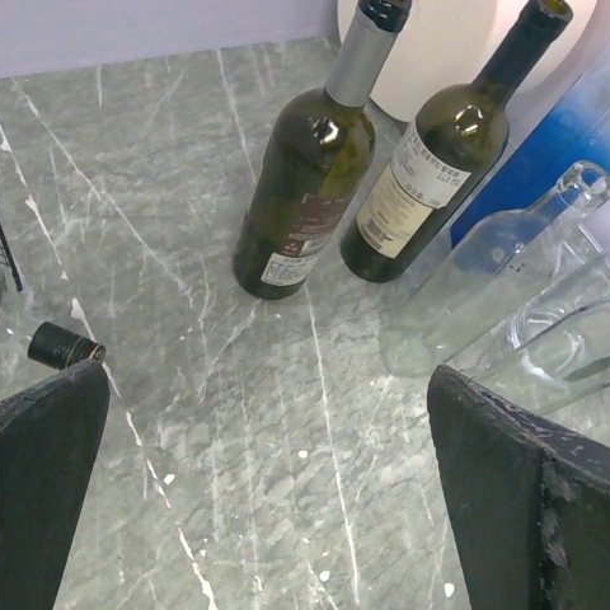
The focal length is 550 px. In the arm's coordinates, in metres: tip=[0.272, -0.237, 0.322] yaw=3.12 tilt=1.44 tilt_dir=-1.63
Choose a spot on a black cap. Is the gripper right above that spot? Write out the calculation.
Black cap: at (59, 348)
Spot straight below the gripper: (160, 542)
Offset right in the image ≈ -0.091 m
Offset up in the image ≈ 0.114 m
Image right, in the arm's axes = (cos(yaw), sin(yaw)) = (cos(3.12), sin(3.12)) = (-1.000, 0.022)
Image up, in the arm's axes = (-sin(yaw), cos(yaw)) = (-0.022, -1.000)
Move = offset right * image right + offset up * image up = -0.091 * (-1.000, 0.022) + 0.114 * (-0.022, -1.000) = (0.088, -0.116) m
New position = tip + move = (0.272, -0.237) + (0.088, -0.116) = (0.360, -0.353) m
Distance to move = sqrt(0.088^2 + (-0.116)^2) = 0.146 m
Lined up (within 0.02 m)? 0.146 >= 0.02, so no
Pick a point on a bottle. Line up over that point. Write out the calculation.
Bottle: at (322, 146)
Spot straight below the gripper: (160, 542)
Offset right in the image ≈ 0.059 m
Offset up in the image ≈ 0.220 m
Image right, in the arm's axes = (cos(yaw), sin(yaw)) = (cos(3.12), sin(3.12)) = (-1.000, 0.022)
Image up, in the arm's axes = (-sin(yaw), cos(yaw)) = (-0.022, -1.000)
Move = offset right * image right + offset up * image up = 0.059 * (-1.000, 0.022) + 0.220 * (-0.022, -1.000) = (-0.064, -0.219) m
New position = tip + move = (0.272, -0.237) + (-0.064, -0.219) = (0.208, -0.456) m
Distance to move = sqrt((-0.064)^2 + (-0.219)^2) = 0.228 m
Lined up before the move (within 0.02 m)? 0.228 >= 0.02, so no
